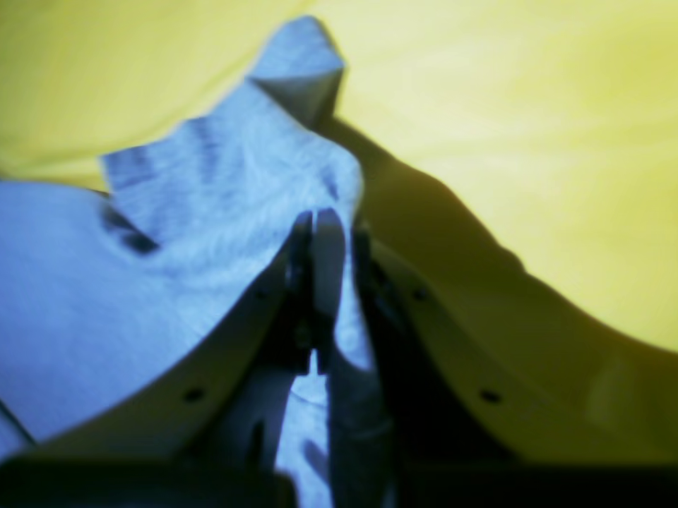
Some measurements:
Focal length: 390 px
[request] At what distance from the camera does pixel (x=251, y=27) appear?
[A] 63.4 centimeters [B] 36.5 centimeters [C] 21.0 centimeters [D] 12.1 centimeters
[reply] C
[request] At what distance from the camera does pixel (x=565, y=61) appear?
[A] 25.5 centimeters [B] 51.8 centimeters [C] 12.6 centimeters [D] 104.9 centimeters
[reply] C
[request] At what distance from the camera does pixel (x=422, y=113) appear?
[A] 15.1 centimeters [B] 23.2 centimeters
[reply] A
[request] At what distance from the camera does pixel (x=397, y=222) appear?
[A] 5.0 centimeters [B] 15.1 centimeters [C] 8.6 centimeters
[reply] B
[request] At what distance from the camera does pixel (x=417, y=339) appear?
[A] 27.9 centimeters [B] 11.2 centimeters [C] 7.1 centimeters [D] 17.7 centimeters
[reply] C
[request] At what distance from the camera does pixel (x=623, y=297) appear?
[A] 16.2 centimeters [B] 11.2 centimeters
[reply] B
